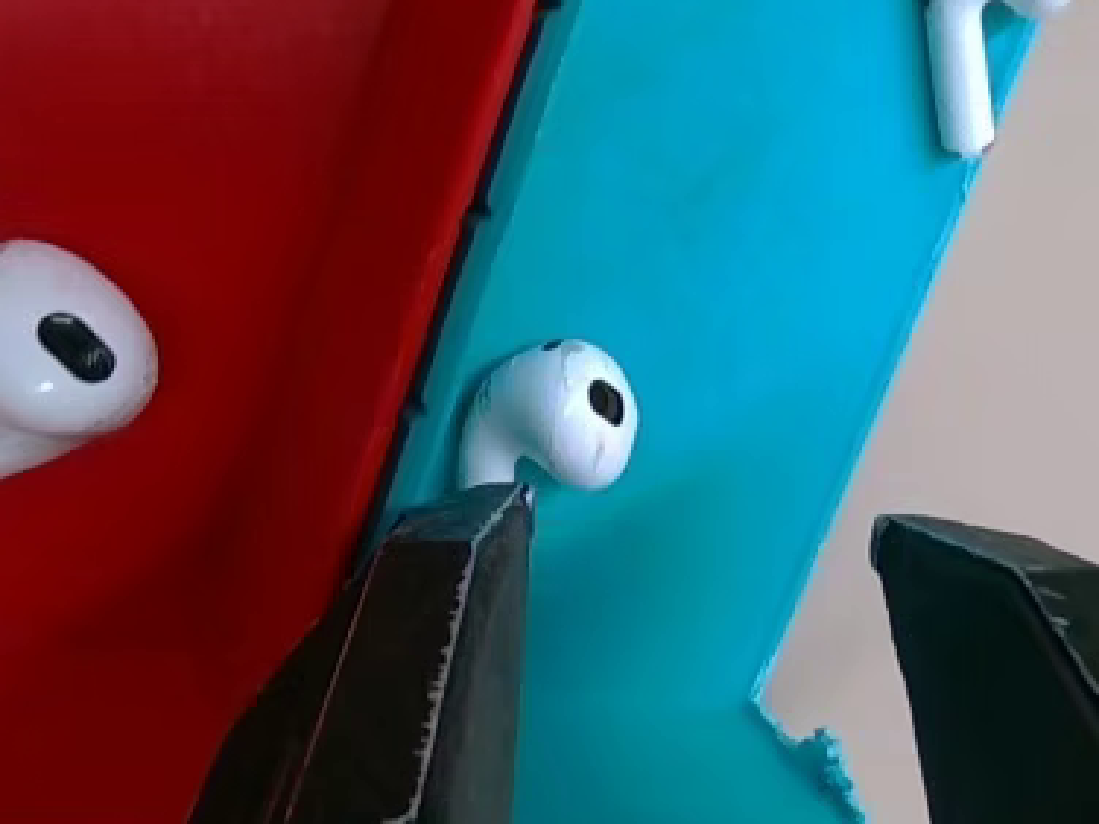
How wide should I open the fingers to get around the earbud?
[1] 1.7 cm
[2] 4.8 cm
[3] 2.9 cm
[1] 1.7 cm
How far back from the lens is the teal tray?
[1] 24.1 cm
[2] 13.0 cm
[2] 13.0 cm
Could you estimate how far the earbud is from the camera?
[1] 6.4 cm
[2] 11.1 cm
[2] 11.1 cm
